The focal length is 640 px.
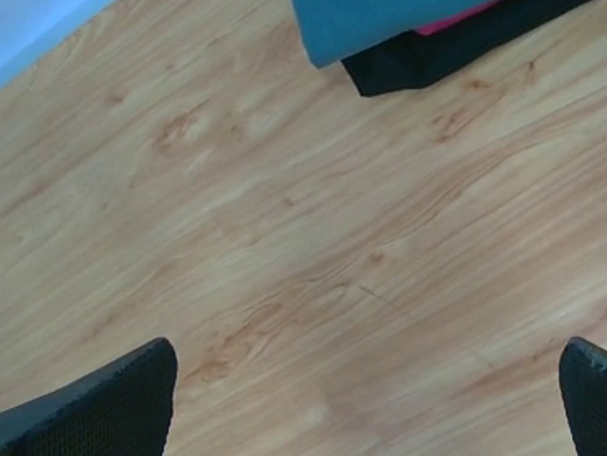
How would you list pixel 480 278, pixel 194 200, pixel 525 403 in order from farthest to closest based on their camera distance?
pixel 194 200 → pixel 480 278 → pixel 525 403

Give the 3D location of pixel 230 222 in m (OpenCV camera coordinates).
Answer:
(-0.055, -0.004, 0.504)

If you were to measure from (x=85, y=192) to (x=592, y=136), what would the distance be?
408 mm

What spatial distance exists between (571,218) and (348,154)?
16.6 centimetres

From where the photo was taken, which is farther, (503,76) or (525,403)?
(503,76)

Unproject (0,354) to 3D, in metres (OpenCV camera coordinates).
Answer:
(-0.256, 0.108, 0.565)

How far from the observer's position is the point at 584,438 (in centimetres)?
12.8

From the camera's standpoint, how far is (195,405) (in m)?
0.481

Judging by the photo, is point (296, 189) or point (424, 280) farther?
point (296, 189)

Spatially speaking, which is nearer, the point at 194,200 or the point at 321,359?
the point at 321,359

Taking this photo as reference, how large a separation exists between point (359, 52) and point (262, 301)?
19.2 cm

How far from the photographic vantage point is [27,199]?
592mm

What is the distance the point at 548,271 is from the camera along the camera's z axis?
40.0 cm

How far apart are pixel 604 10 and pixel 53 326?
0.487 meters

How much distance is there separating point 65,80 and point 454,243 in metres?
0.386

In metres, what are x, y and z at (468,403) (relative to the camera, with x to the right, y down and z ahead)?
(0.107, 0.115, 0.402)

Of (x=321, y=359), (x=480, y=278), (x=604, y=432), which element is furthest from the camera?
(x=321, y=359)

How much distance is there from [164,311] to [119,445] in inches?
15.66

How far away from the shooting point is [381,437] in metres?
0.420

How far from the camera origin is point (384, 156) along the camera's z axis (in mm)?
465

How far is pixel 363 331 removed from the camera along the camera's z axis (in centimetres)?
44.2

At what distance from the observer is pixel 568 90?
42.2 cm

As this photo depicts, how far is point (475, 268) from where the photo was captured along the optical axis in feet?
1.378
